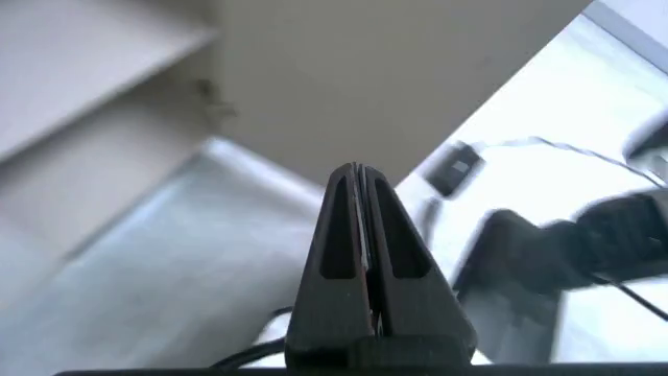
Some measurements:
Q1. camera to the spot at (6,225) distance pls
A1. Approximately 55.1 centimeters

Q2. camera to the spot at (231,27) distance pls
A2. Approximately 47.8 centimeters

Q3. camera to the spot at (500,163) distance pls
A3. Approximately 117.3 centimeters

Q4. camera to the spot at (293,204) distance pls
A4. Approximately 90.3 centimeters

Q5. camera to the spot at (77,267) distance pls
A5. Approximately 66.7 centimeters

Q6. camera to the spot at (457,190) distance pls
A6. Approximately 103.1 centimeters

